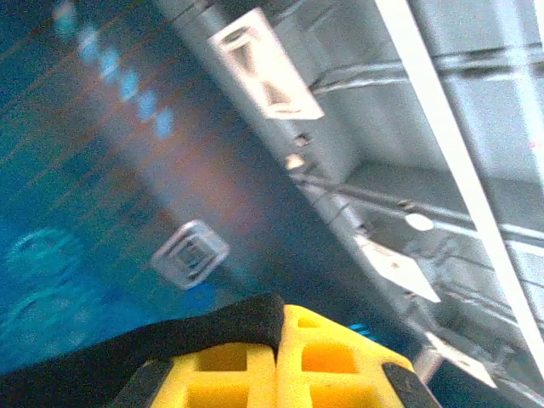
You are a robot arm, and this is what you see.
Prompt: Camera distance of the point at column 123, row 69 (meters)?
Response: 0.423 meters

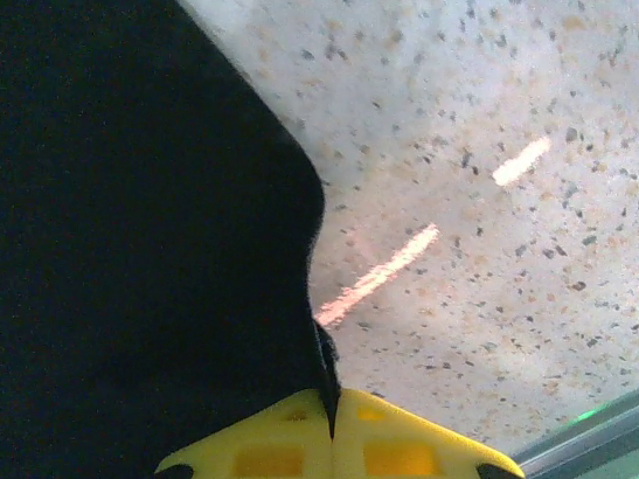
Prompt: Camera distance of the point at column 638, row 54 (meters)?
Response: 0.109 meters

